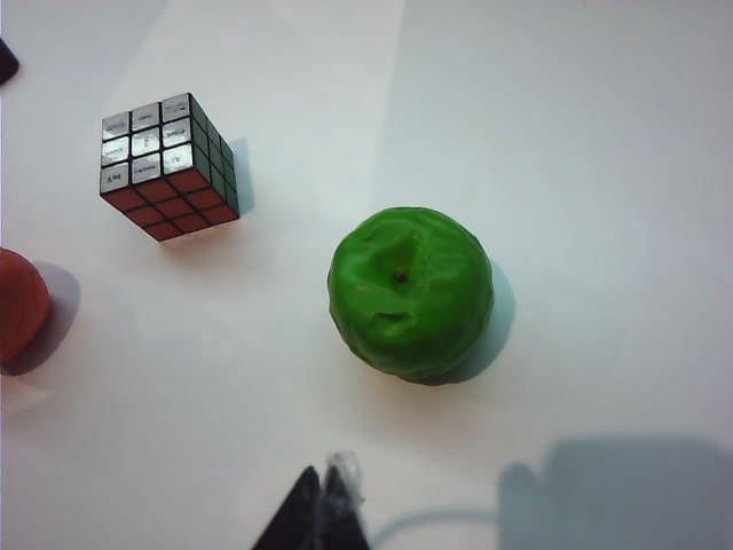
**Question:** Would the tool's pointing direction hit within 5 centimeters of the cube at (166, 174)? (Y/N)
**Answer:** N

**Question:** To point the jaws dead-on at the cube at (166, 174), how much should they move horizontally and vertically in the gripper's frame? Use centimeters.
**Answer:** left: 11.0 centimeters, then down: 2.3 centimeters

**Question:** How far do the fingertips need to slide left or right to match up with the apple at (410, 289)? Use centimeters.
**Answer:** right: 2.2 centimeters

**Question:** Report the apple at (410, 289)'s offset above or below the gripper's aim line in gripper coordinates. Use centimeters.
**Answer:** down: 4.1 centimeters

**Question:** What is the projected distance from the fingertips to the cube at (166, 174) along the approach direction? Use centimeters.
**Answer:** 21.1 centimeters

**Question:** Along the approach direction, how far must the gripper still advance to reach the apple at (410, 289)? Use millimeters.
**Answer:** 126 millimeters

